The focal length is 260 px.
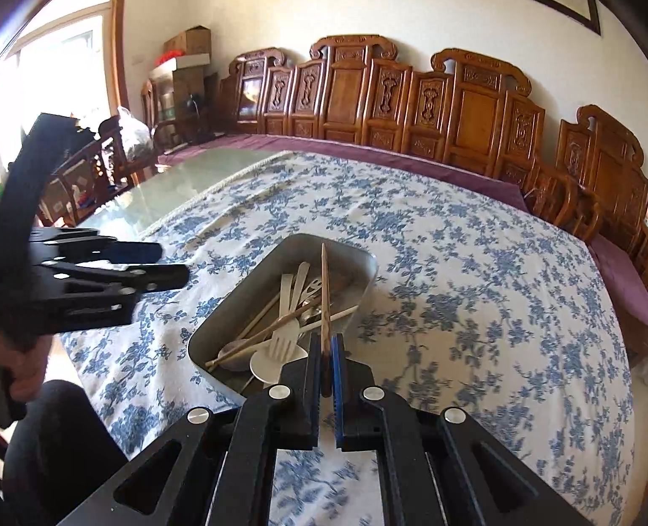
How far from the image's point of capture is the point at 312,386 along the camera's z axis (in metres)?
0.082

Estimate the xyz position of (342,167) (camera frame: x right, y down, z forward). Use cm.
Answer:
(5.0, -26.1, 67.6)

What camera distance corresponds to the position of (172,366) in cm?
23.5

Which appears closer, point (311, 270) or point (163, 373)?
point (163, 373)

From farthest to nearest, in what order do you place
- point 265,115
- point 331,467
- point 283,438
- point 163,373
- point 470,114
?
point 265,115 → point 470,114 → point 163,373 → point 331,467 → point 283,438

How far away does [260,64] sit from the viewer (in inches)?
53.00

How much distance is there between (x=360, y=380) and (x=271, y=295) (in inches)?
9.50

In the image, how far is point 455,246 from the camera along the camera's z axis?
40.3 centimetres

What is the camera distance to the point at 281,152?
789 millimetres

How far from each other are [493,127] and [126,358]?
1.468m

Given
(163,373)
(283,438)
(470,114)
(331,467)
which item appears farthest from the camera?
(470,114)

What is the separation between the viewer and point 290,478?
0.524ft

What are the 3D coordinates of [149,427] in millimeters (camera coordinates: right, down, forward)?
(-177, 162, 178)

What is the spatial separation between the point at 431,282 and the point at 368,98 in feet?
4.024

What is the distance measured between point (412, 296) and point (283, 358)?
0.596 feet

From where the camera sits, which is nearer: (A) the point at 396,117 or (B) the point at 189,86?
(A) the point at 396,117

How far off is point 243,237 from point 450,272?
1.100ft

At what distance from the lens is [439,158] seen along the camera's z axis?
1124 mm

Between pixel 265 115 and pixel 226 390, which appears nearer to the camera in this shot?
pixel 226 390

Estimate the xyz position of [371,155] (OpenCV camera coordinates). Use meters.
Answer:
(0.212, -0.489, 1.101)

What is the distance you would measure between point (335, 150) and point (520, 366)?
3.820ft

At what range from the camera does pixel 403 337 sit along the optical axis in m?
0.271

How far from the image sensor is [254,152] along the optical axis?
0.823m
